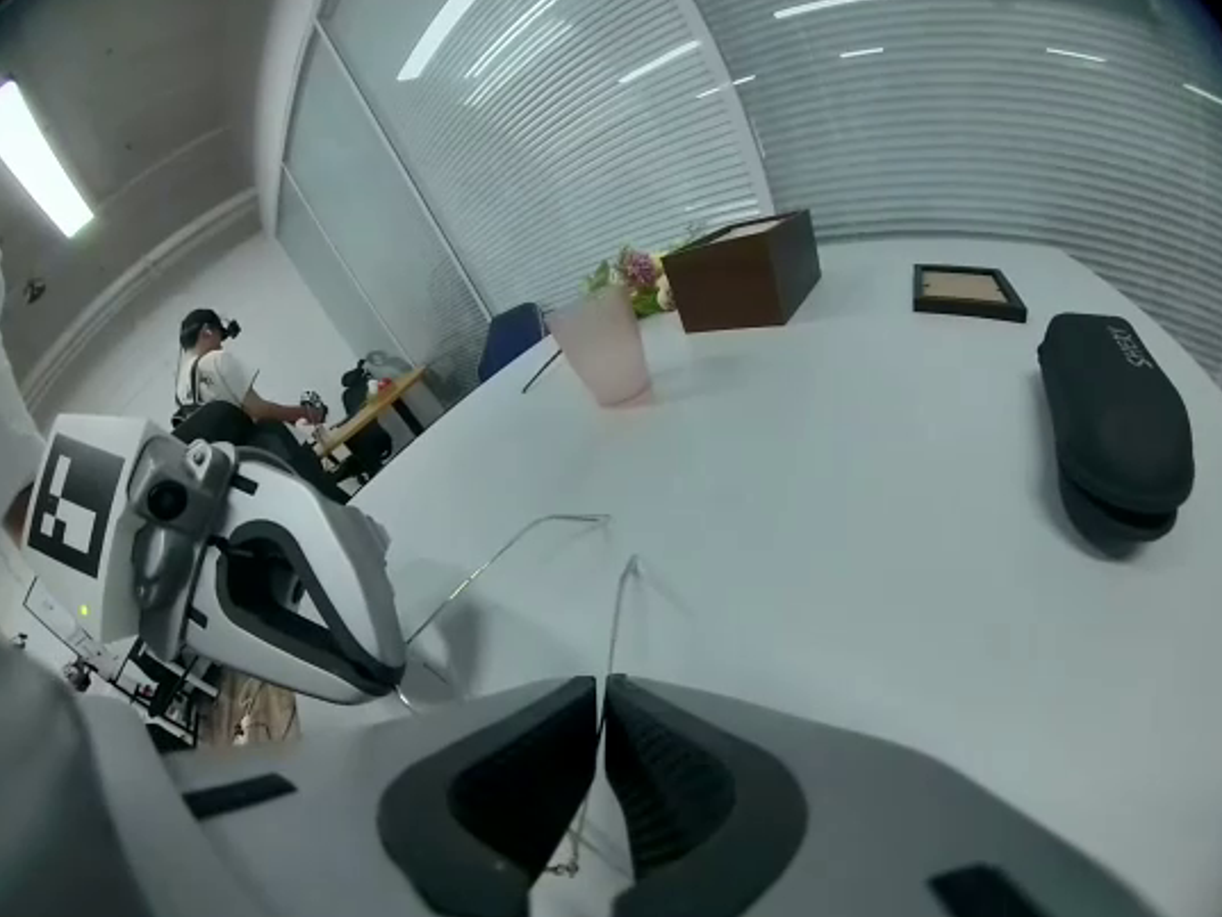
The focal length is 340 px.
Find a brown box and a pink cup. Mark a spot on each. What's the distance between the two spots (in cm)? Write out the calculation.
Brown box: pixel (740, 271), depth ≈ 29.7 cm
Pink cup: pixel (608, 344), depth ≈ 28.0 cm
Gap in the image plane ≈ 16.9 cm
Depth gap = 29.7 − 28.0 = 1.7 cm
Total distance = √(gap in the image plane² + depth gap²) = √(16.9² + 1.7²) = 17.0 cm
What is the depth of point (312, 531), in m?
0.116
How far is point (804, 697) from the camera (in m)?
0.105
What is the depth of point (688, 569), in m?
0.166
